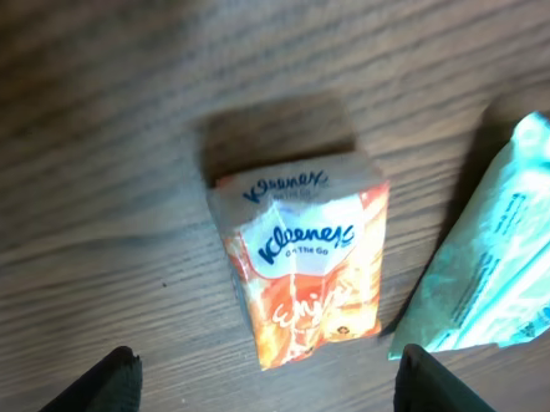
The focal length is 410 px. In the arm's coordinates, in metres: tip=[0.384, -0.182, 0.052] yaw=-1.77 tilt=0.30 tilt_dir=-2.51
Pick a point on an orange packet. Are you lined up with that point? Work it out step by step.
Orange packet: at (300, 210)
Where the gripper would land: (233, 270)
Error right in the picture ≈ 0.019 m
Error up in the picture ≈ 0.019 m
Picture right, in the arm's axes = (cos(yaw), sin(yaw)) = (cos(-1.77), sin(-1.77)) = (-0.198, -0.980)
Picture up, in the arm's axes = (-sin(yaw), cos(yaw)) = (0.980, -0.198)
Move = error right × picture right + error up × picture up = 0.019 × (-0.198, -0.980) + 0.019 × (0.980, -0.198) = (0.015, -0.022) m
New position = tip + move = (0.384, -0.182) + (0.015, -0.022) = (0.399, -0.204) m
Distance to move = √(0.015² + (-0.022)²) = 0.027 m
Lined up (within 0.02 m)? 0.027 ≥ 0.02, so no
